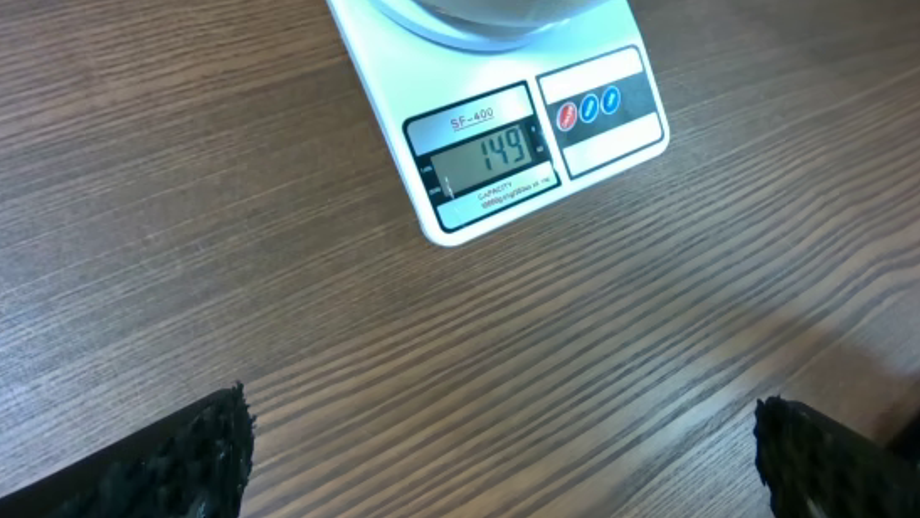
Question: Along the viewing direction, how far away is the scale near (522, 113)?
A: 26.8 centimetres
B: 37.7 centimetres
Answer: A: 26.8 centimetres

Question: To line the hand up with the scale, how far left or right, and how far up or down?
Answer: 0.3 centimetres right, 0.6 centimetres up

